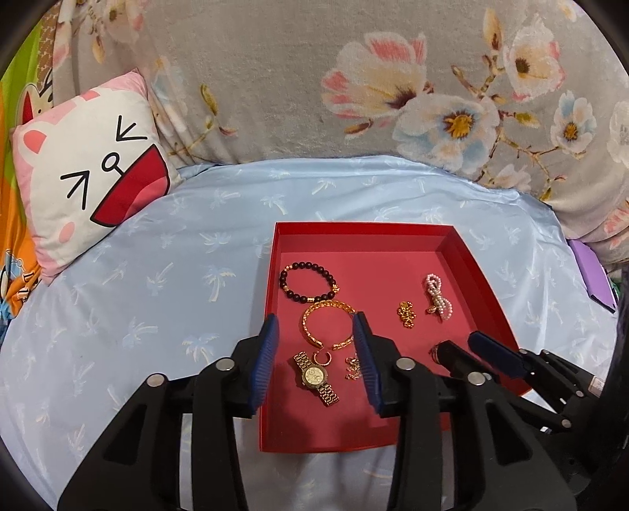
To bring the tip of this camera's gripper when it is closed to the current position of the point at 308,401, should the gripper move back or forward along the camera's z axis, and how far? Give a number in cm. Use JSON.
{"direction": "forward", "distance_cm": 5.4}

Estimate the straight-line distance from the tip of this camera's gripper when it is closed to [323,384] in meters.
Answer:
0.097

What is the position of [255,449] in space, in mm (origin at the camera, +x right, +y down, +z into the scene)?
(-49, 160, 148)

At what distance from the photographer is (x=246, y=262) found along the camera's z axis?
0.302m

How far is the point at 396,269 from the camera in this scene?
0.301 metres

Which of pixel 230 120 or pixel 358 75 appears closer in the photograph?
pixel 358 75

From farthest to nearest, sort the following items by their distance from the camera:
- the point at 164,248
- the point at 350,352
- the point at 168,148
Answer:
the point at 168,148 → the point at 164,248 → the point at 350,352

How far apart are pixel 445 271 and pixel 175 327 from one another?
34.5 cm

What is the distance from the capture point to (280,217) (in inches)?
14.29

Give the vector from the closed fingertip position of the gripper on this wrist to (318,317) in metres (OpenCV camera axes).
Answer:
(0.004, 0.030, 0.117)

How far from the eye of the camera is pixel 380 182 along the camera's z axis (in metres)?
0.400

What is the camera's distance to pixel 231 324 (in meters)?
0.238

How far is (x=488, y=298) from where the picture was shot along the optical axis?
21.8cm

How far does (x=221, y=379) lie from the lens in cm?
6.7

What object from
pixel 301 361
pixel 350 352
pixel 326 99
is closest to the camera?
pixel 301 361

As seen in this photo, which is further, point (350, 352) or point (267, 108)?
point (267, 108)

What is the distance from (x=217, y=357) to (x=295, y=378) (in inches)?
3.12

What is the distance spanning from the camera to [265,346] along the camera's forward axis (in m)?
0.091

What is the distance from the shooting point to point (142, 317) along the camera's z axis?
0.228 meters

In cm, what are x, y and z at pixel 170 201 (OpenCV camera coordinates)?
(-26.1, -9.8, 37.4)

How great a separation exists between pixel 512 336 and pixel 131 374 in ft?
1.288

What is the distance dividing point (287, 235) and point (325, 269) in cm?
6.2

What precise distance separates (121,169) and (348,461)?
0.516m

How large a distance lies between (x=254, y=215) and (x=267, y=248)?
0.072m

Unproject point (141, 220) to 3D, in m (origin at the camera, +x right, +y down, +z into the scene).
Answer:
(-0.309, -0.062, 0.348)

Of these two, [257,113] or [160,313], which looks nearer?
[160,313]

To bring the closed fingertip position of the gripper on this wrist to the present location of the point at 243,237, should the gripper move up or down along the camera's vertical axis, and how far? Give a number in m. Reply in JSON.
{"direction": "up", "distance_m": 0.060}
